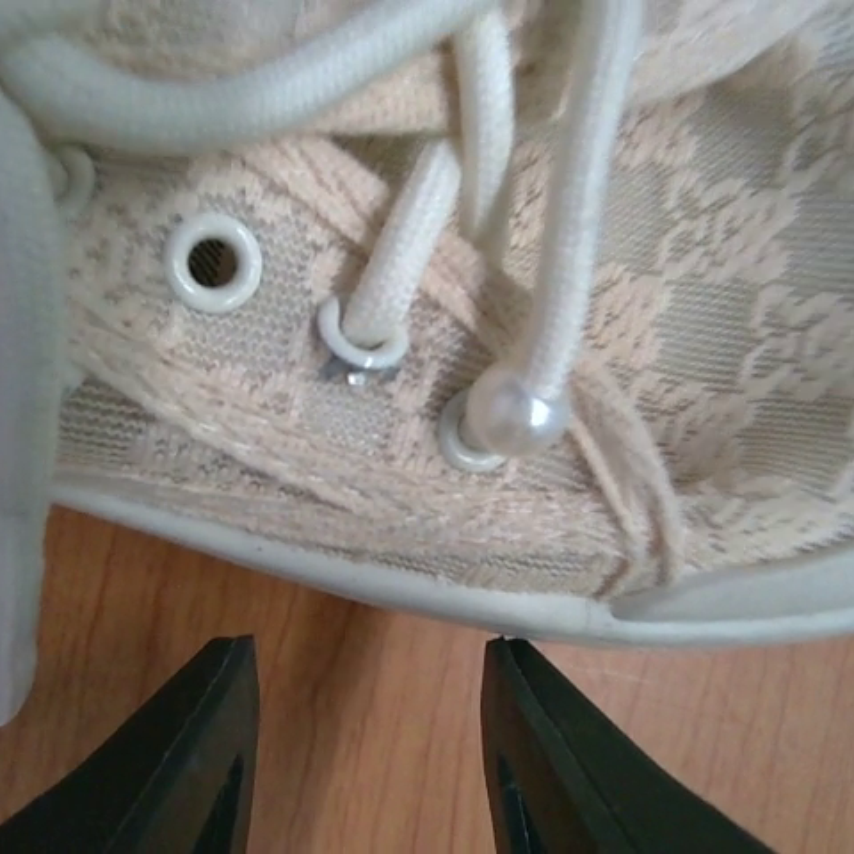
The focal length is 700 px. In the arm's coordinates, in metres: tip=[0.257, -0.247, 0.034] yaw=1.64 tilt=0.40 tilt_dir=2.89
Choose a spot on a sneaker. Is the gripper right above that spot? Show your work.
Sneaker: at (684, 422)
Where the gripper would land: (354, 625)
Gap right in the picture ≈ 0.037 m
Gap up in the picture ≈ 0.036 m
Picture right, in the arm's axes = (cos(yaw), sin(yaw)) = (cos(1.64), sin(1.64)) = (-0.069, 0.998)
Picture up, in the arm's axes = (-sin(yaw), cos(yaw)) = (-0.998, -0.069)
Move = gap right * picture right + gap up * picture up = 0.037 * (-0.069, 0.998) + 0.036 * (-0.998, -0.069) = (-0.038, 0.034) m
Target = tip + move = (0.257, -0.247) + (-0.038, 0.034) = (0.219, -0.213) m
Length of the move = sqrt((-0.038)^2 + 0.034^2) = 0.051 m
Lined up (within 0.02 m)? 0.051 >= 0.02, so no
